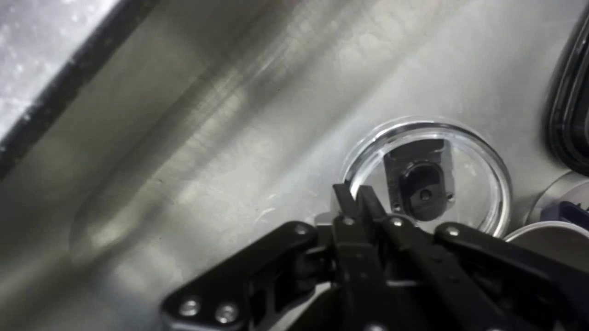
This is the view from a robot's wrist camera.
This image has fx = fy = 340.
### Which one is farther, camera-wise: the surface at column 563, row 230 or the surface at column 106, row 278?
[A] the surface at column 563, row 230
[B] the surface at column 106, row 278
B

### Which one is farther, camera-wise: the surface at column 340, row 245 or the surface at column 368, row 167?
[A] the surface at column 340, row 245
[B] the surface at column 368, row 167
B

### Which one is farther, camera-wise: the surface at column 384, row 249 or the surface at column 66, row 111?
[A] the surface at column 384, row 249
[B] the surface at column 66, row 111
A

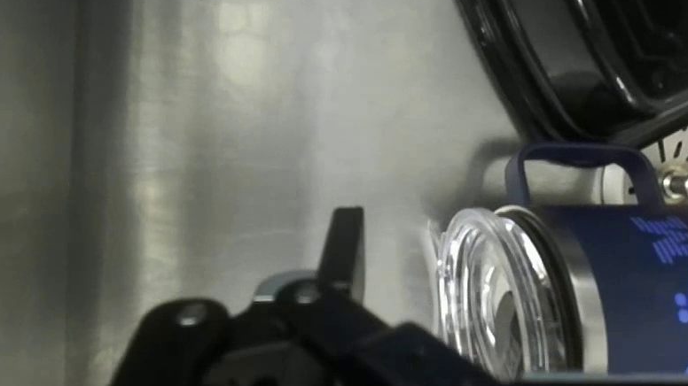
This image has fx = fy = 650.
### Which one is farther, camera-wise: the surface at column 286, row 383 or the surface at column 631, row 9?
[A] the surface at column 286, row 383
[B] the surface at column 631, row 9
B

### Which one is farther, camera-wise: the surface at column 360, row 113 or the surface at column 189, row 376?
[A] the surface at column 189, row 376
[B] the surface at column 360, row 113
B

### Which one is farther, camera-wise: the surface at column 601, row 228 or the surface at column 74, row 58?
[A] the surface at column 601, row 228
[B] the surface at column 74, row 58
B

